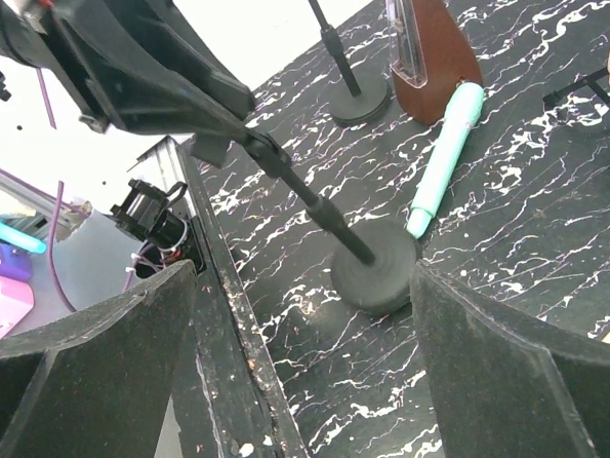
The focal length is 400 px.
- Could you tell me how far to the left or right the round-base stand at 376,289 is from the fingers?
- Estimate: 8.3 centimeters right.
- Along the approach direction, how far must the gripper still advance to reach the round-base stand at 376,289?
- That'd be 15.4 centimeters.
